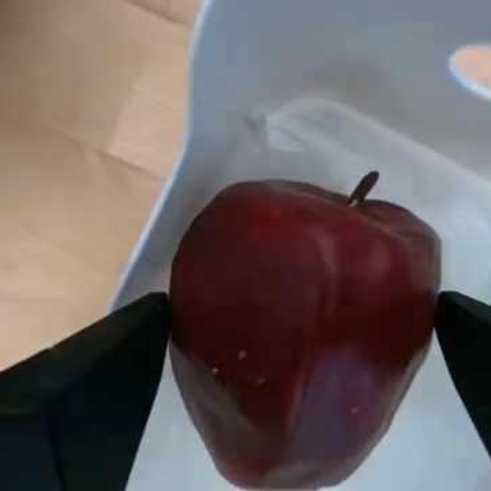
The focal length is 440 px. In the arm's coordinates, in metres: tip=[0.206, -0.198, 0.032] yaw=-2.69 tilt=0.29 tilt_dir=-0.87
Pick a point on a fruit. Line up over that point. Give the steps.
Fruit: at (306, 268)
Going straight down, the gripper lands at: (300, 317)
Error right in the picture ≈ 0.000 m
Error up in the picture ≈ 0.016 m
Picture right, in the arm's axes = (cos(yaw), sin(yaw)) = (cos(-2.69), sin(-2.69)) = (-0.900, -0.436)
Picture up, in the arm's axes = (-sin(yaw), cos(yaw)) = (0.436, -0.900)
Move = error right × picture right + error up × picture up = 0.000 × (-0.900, -0.436) + 0.016 × (0.436, -0.900) = (0.007, -0.014) m
New position = tip + move = (0.206, -0.198) + (0.007, -0.014) = (0.213, -0.212) m
Length of the move = √(0.007² + (-0.014)²) = 0.016 m
Lined up before moving (within 0.02 m)? 0.016 < 0.02, so yes
